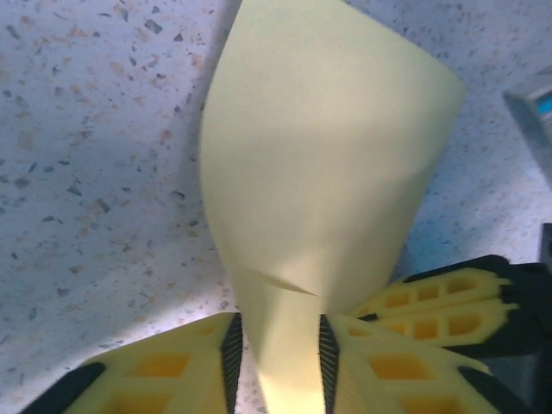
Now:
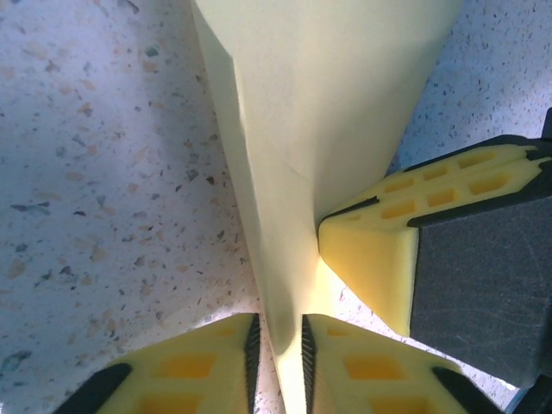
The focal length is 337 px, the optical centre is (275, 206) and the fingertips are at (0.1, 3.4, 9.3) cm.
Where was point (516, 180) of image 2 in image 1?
[484, 327]
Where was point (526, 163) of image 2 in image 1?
[497, 305]
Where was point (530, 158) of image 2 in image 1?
[503, 299]
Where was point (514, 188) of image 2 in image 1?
[480, 338]
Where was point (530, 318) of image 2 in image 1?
out of view
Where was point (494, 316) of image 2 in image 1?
out of view
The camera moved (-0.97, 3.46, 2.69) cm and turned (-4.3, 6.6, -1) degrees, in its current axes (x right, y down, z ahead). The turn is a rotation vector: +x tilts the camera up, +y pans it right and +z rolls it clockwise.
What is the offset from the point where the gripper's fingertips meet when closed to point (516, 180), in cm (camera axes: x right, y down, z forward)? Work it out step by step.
Same point in image 1: (484, 327)
Lens distortion: small
Corrected for the turn = (484, 327) rotated by (4.3, -6.6, 1) degrees = (428, 296)
Disparity in y = 296 − 180 = 116 px
Pixels from centre = 296 − 206 = 90 px
Depth = (focal length × move down − pixels from centre × move ahead) / disparity = (337 × 3.46 − 90 × 2.69) / 116 = (1166.02 − 242.1) / 116 = 923.92 / 116 = 8.0 cm
Right of the camera = (x − centre x) × depth / focal length = (516 − 275) × 8.0 / 337 = 5.7 cm
Down from the camera = (y − centre y) × depth / focal length = (180 − 206) × 8.0 / 337 = -0.6 cm
From the fingertips = (right, down, depth) − fingertips = (5.7, -0.6, 8.0) − (0.1, 3.4, 9.3) = (5.6, -4.0, -1.3) cm
Would the fingertips close on that exact spot? no
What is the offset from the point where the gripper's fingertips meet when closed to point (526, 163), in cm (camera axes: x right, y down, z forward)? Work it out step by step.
Same point in image 1: (497, 305)
Lens distortion: small
Corrected for the turn = (497, 305) rotated by (4.3, -6.6, 1) degrees = (440, 276)
Disparity in y = 276 − 163 = 113 px
Pixels from centre = 276 − 206 = 70 px
Depth = (focal length × move down − pixels from centre × move ahead) / disparity = (337 × 3.46 − 70 × 2.69) / 113 = (1166.02 − 188.3) / 113 = 977.72 / 113 = 8.7 cm
Right of the camera = (x − centre x) × depth / focal length = (526 − 275) × 8.7 / 337 = 6.5 cm
Down from the camera = (y − centre y) × depth / focal length = (163 − 206) × 8.7 / 337 = -1.1 cm
From the fingertips = (right, down, depth) − fingertips = (6.5, -1.1, 8.7) − (0.1, 3.4, 9.3) = (6.4, -4.5, -0.6) cm
Would the fingertips close on that exact spot? no
